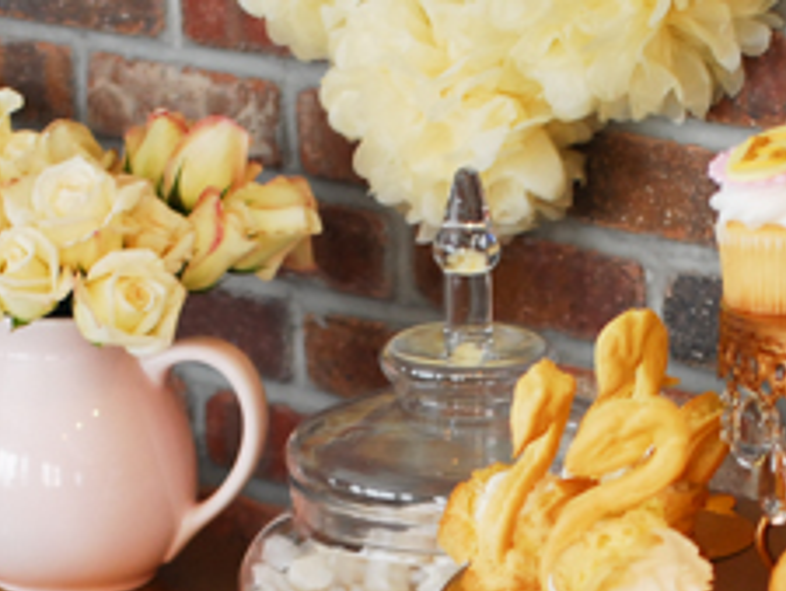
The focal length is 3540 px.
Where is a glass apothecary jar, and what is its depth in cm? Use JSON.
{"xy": [389, 498], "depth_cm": 167.0}
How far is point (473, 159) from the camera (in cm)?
172.5
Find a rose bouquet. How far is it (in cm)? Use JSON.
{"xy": [47, 225], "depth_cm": 169.0}
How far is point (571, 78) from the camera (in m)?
1.687
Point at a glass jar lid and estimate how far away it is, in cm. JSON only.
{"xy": [420, 410], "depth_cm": 170.2}
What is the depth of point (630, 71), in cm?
168.0
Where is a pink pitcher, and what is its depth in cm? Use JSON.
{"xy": [82, 459], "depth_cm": 177.2}
